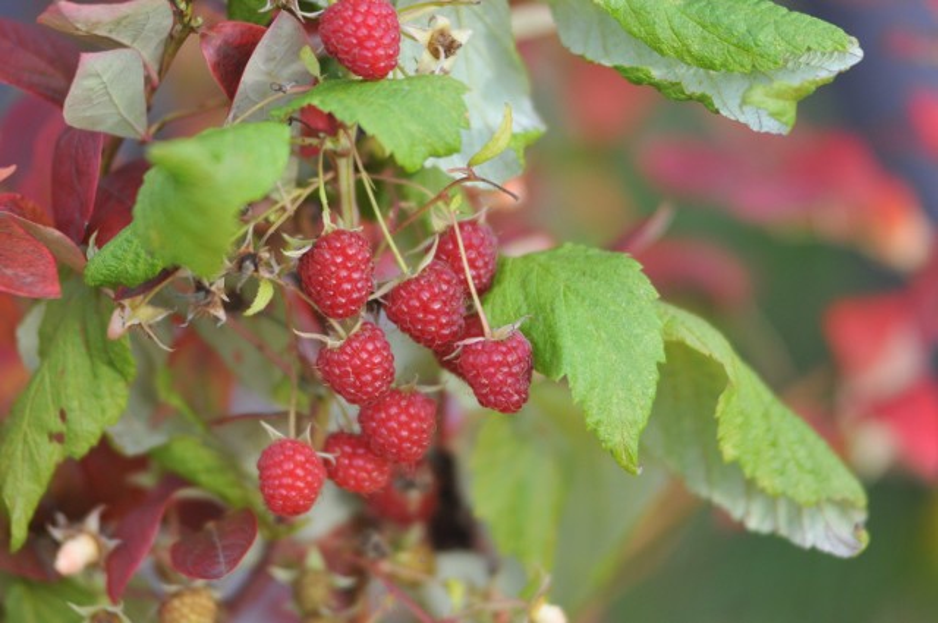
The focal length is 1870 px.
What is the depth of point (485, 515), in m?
0.508
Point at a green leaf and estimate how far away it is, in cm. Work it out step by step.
Location: (748, 446)
Edges: (663, 305), (853, 554)
Size in pixels = √((853 − 663)² + (554 − 305)²) = 313 px
Real size ≈ 7.6 cm
Distance from the camera = focal length × real size ÷ size in pixels = 1870 × 7.6 ÷ 313 = 45.4 cm
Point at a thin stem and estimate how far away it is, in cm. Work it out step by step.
Location: (469, 279)
Edges: (450, 213), (490, 339)
Size in pixels = √((490 − 450)² + (339 − 213)²) = 132 px
Real size ≈ 2.9 cm
Distance from the camera = focal length × real size ÷ size in pixels = 1870 × 2.9 ÷ 132 = 41.1 cm
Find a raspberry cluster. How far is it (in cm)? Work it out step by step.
Location: (373, 361)
Edges: (293, 515), (482, 225)
Size in pixels = √((482 − 293)² + (515 − 225)²) = 346 px
Real size ≈ 7.4 cm
Distance from the camera = focal length × real size ÷ size in pixels = 1870 × 7.4 ÷ 346 = 40.0 cm
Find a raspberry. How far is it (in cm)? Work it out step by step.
Location: (337, 273)
Edges: (336, 317), (340, 229)
Size in pixels = √((340 − 336)² + (317 − 229)²) = 88 px
Real size ≈ 1.8 cm
Distance from the camera = focal length × real size ÷ size in pixels = 1870 × 1.8 ÷ 88 = 38.2 cm
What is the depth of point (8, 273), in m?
0.398
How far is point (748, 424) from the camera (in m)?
0.434
